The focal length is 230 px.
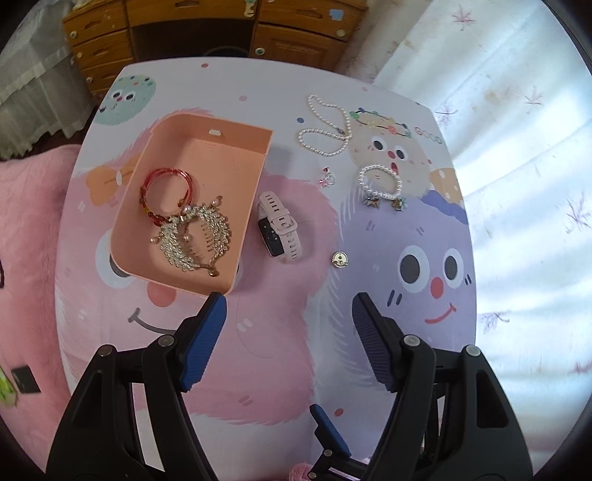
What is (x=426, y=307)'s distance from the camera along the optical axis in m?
0.279

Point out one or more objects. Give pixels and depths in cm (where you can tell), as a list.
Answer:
- pink plush bedspread (26, 221)
- red cord bracelet (166, 184)
- table (258, 370): 21.1 cm
- small ring (328, 177)
- pearl necklace (325, 135)
- gold leaf hair comb (195, 236): 22.6 cm

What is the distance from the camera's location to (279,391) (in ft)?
0.688

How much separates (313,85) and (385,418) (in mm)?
535

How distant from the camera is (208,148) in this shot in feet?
0.830

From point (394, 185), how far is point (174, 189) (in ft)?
0.981

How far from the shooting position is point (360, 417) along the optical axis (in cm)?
22.0

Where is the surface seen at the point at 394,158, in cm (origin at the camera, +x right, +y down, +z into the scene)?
(16.8, -12.1, 32.8)

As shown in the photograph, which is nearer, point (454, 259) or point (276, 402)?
point (276, 402)

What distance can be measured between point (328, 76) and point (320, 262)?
33.3cm

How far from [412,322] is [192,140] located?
0.378 metres

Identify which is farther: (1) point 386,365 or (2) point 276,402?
(2) point 276,402

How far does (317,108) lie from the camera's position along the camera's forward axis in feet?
1.028

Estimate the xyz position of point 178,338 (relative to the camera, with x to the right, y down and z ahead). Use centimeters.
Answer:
(-4.5, 4.2, 7.6)

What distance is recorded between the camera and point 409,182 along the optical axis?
32.2 centimetres

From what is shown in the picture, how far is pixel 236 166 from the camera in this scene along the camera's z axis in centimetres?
25.6

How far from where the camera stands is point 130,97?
24.4 centimetres
